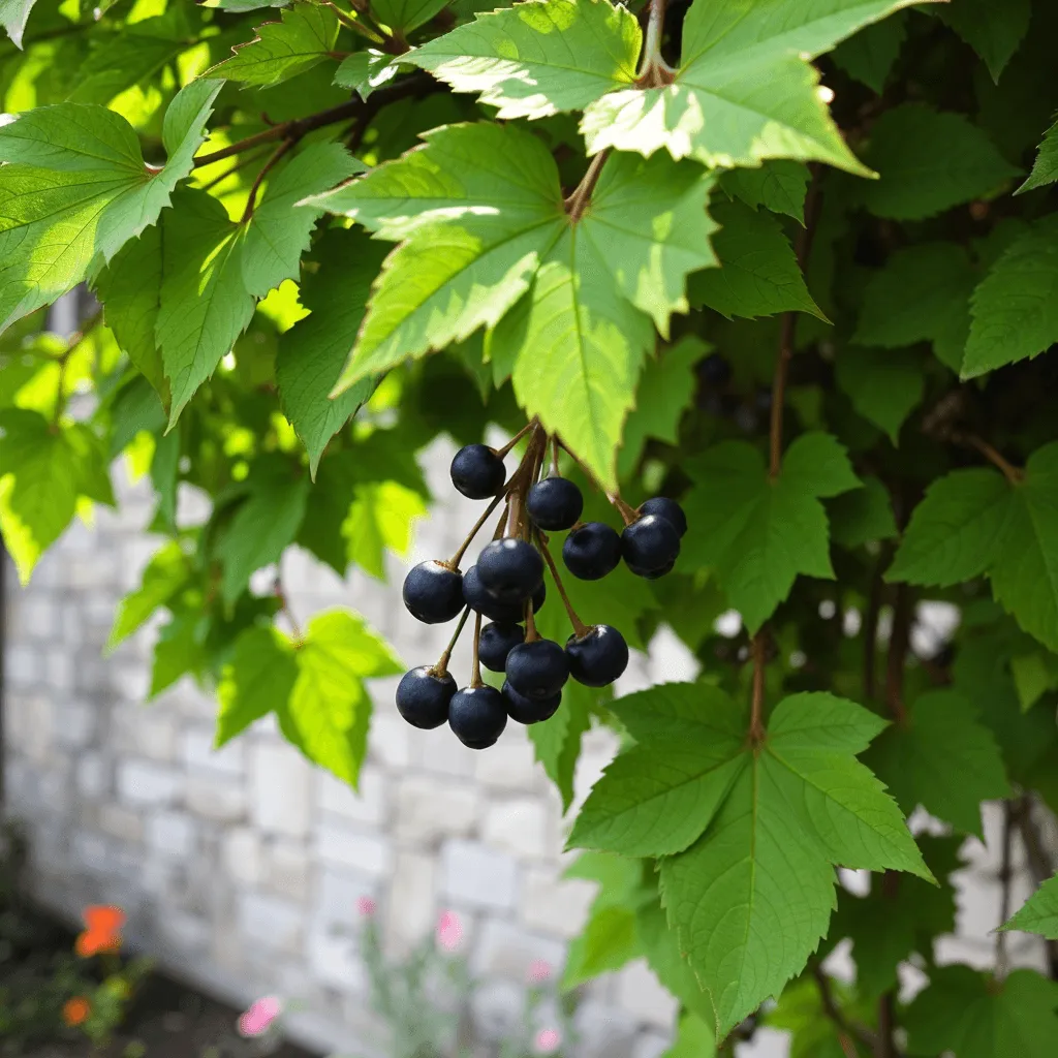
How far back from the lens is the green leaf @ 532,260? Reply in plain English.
That's 28.8 centimeters.
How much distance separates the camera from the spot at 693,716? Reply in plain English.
Maybe 39.5 centimeters.
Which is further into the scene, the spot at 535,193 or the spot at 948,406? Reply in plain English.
The more distant is the spot at 948,406.
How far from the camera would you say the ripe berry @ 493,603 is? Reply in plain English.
I'd estimate 31.6 centimeters.
